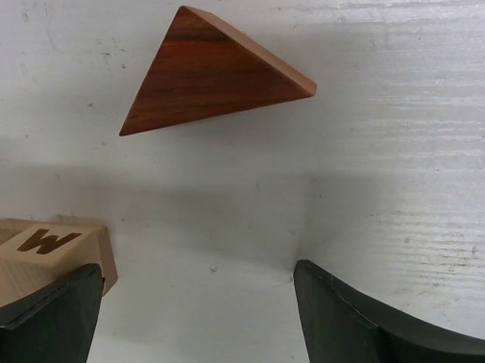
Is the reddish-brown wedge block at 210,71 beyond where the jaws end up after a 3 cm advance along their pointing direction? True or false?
false
